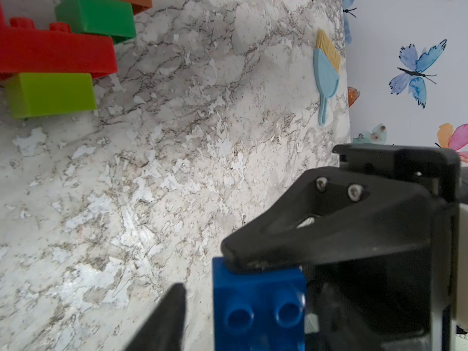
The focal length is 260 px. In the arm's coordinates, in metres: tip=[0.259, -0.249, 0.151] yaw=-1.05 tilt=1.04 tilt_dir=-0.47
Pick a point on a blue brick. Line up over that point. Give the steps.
Blue brick: pixel (259, 302)
Spot straight below the gripper: (82, 230)
Error right in the image ≈ -0.013 m (as if seen from straight overhead; perspective puts the point's pixel right of the landing spot)
Error up in the image ≈ 0.006 m (as if seen from straight overhead; perspective puts the point's pixel below the landing spot)
Image right, in the arm's axes = (cos(yaw), sin(yaw)) = (cos(-1.05), sin(-1.05)) = (0.498, -0.867)
Image up, in the arm's axes = (-sin(yaw), cos(yaw)) = (0.867, 0.498)
Move = error right · image right + error up · image up = -0.013 · (0.498, -0.867) + 0.006 · (0.867, 0.498) = (-0.001, 0.014) m
Target = tip + move = (0.259, -0.249) + (-0.001, 0.014) = (0.258, -0.235) m
Distance to move = √((-0.001)² + 0.014²) = 0.014 m
Lined up already (within 0.02 m)? 0.014 < 0.02, so yes
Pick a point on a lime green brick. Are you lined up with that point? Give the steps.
Lime green brick: pixel (39, 94)
Spot straight below the gripper: (82, 230)
Error right in the image ≈ -0.034 m
Error up in the image ≈ 0.075 m
Image right, in the arm's axes = (cos(yaw), sin(yaw)) = (cos(-1.05), sin(-1.05)) = (0.498, -0.867)
Image up, in the arm's axes = (-sin(yaw), cos(yaw)) = (0.867, 0.498)
Move = error right · image right + error up · image up = -0.034 · (0.498, -0.867) + 0.075 · (0.867, 0.498) = (0.048, 0.067) m
Target = tip + move = (0.259, -0.249) + (0.048, 0.067) = (0.307, -0.182) m
Distance to move = √(0.048² + 0.067²) = 0.082 m
Lined up (within 0.02 m)? 0.082 ≥ 0.02, so no
